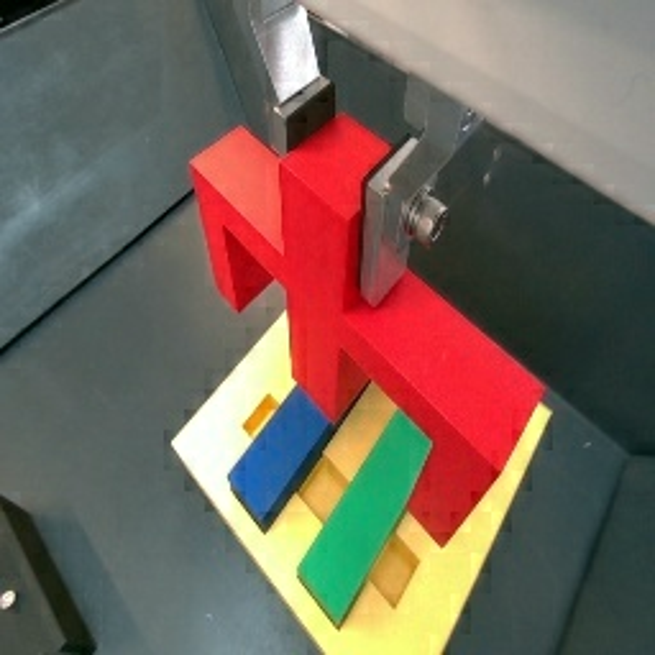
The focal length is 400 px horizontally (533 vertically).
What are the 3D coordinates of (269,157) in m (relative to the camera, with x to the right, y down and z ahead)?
(-0.023, -0.058, 0.181)

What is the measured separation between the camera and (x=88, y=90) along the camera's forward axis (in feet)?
1.534

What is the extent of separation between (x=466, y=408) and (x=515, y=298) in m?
0.317

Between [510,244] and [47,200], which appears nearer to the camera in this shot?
[510,244]

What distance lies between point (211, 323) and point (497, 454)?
0.370 metres

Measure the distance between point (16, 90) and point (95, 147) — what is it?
83 mm

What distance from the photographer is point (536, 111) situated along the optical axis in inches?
2.55

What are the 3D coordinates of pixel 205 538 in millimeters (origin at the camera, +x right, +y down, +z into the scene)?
(-100, 139, 348)

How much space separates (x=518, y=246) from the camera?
37.9 centimetres

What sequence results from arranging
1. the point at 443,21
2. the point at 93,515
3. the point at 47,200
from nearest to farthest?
1. the point at 443,21
2. the point at 93,515
3. the point at 47,200

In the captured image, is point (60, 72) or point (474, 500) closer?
point (474, 500)

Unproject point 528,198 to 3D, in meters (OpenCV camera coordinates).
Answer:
(0.187, -0.087, 0.355)

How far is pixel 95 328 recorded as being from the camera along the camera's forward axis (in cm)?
44.1

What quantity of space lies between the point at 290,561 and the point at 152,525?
14.1 centimetres

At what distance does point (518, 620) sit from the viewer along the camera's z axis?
322mm

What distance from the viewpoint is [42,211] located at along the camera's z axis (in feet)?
1.451

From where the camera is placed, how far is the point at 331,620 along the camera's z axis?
269mm

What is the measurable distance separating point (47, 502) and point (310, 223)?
366 millimetres

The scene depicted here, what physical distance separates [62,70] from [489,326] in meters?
0.531

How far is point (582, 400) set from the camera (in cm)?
39.3

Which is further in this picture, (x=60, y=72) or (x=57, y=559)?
(x=60, y=72)

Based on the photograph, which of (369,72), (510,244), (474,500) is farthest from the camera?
(369,72)

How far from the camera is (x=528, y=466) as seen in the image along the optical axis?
37.6 cm
